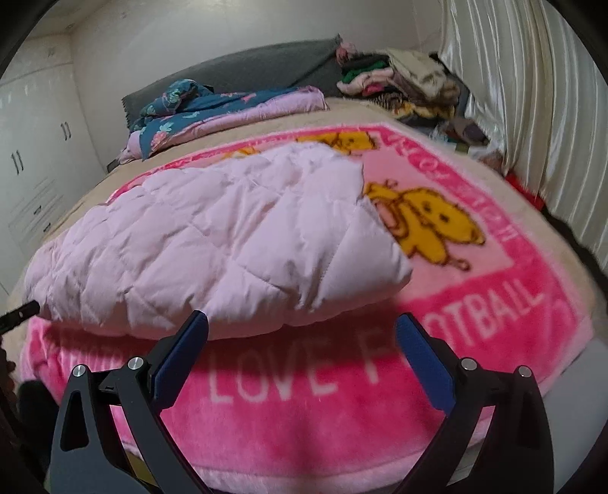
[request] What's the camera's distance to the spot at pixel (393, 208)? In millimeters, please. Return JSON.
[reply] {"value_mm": 305}
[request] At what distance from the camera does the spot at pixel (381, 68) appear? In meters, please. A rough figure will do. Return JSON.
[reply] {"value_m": 1.31}
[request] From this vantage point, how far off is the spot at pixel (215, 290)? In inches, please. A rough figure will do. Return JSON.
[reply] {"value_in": 6}
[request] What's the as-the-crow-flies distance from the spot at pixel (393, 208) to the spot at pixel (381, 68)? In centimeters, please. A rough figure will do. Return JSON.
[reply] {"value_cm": 173}
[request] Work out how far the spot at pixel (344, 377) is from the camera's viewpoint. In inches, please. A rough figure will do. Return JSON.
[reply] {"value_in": 7}
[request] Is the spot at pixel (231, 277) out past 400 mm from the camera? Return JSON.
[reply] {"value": false}
